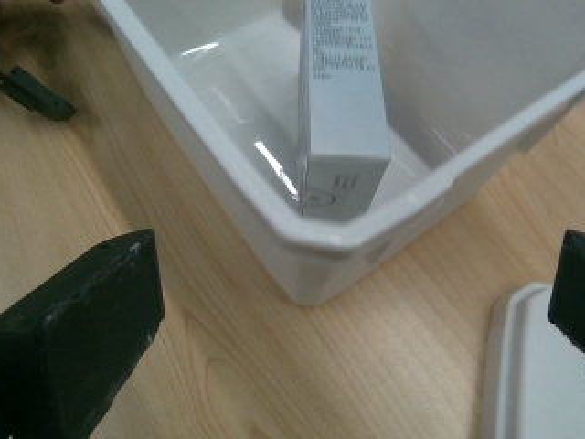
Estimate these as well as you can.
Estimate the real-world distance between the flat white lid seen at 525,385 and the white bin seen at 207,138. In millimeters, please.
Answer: 189 millimeters
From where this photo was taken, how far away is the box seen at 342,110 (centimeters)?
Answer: 17.6 centimeters
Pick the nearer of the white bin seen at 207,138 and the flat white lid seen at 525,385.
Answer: the white bin
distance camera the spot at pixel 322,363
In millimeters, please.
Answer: 220 millimeters
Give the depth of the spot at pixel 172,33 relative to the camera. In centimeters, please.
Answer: 29.6 centimeters
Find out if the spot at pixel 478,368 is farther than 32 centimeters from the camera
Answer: nope
